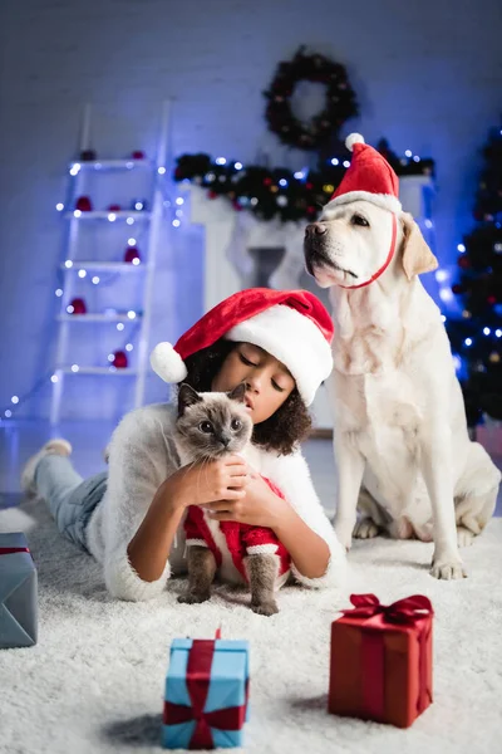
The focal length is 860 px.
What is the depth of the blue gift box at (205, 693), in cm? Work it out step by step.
Edge pixels: (208, 638), (208, 750)
True size ≈ 14.1 cm
Size in pixels = 750 - 638 = 112 px
Depth = focal length × true size / size in pixels = 860 × 14.1 / 112 = 108.3 cm
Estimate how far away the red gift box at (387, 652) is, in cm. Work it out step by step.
Edge pixels: (374, 595), (374, 721)
True size ≈ 17.5 cm
Size in pixels = 721 - 595 = 126 px
Depth = focal length × true size / size in pixels = 860 × 17.5 / 126 = 119.4 cm
